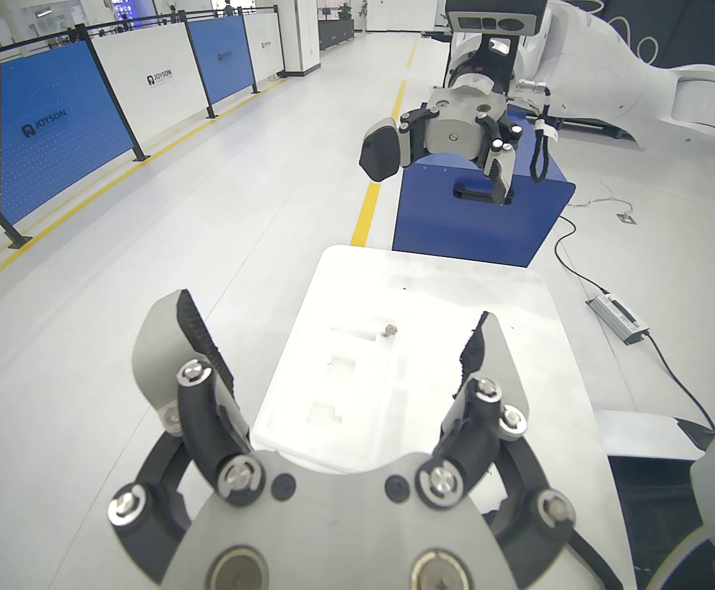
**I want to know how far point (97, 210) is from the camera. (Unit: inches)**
83.0 inches

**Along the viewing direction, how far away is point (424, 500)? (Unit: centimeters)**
5.5 centimeters

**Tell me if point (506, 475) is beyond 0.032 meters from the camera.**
Yes

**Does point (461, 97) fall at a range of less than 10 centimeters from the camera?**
No

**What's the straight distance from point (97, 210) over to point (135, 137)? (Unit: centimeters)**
114.4 centimeters

